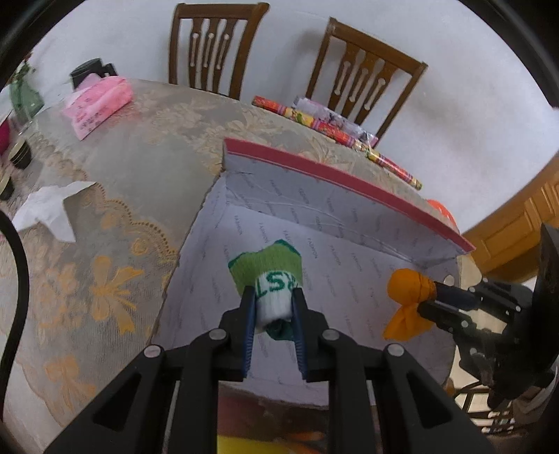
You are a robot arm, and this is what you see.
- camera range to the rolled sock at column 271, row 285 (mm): 116
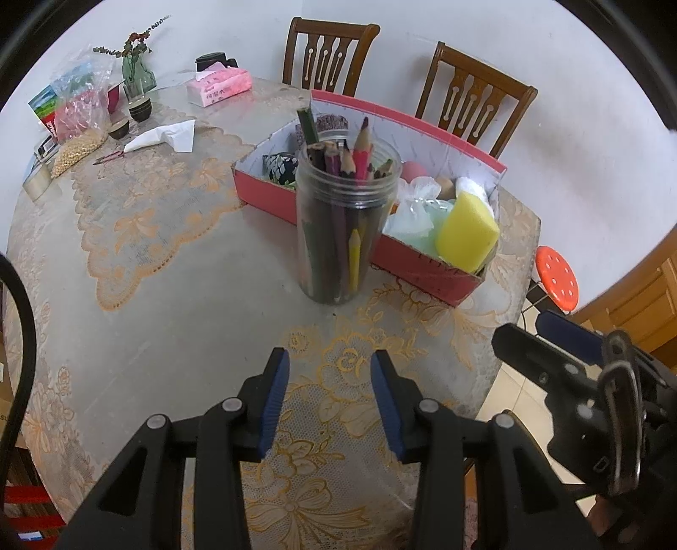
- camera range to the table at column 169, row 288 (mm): 226
